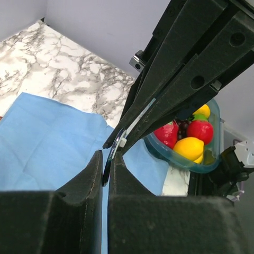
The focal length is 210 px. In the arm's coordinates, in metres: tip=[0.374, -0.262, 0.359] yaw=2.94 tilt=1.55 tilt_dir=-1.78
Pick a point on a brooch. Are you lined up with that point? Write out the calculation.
Brooch: at (112, 148)
Where the gripper would land if lowered straight down: (49, 240)
Offset right in the picture: about 0.001 m
Offset up in the picture: about 0.001 m
Picture right, in the arm's axes = (cos(yaw), sin(yaw)) = (cos(2.94), sin(2.94)) = (-0.980, 0.200)
Picture up, in the arm's axes = (-sin(yaw), cos(yaw)) = (-0.200, -0.980)
Move = offset right * picture right + offset up * picture up = 0.001 * (-0.980, 0.200) + 0.001 * (-0.200, -0.980) = (-0.001, -0.001) m
Target = tip + move = (0.374, -0.262) + (-0.001, -0.001) = (0.373, -0.263) m
Distance to move = sqrt((-0.001)^2 + (-0.001)^2) = 0.001 m
Lined up (within 0.02 m)? 0.001 < 0.02, so yes
